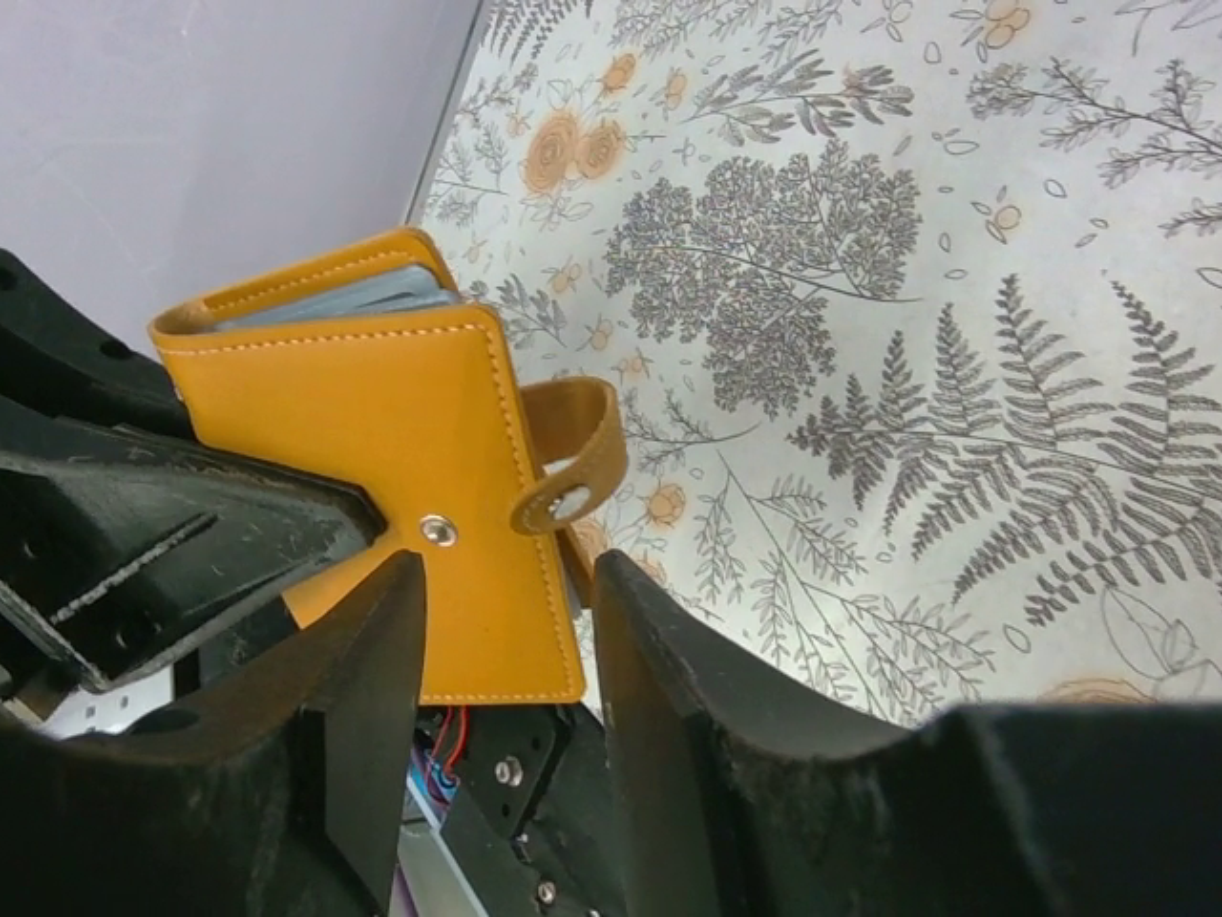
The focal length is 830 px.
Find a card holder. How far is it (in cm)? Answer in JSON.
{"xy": [365, 396], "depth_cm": 16.3}
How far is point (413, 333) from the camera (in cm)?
15.2
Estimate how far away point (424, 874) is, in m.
0.450
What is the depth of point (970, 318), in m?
0.262
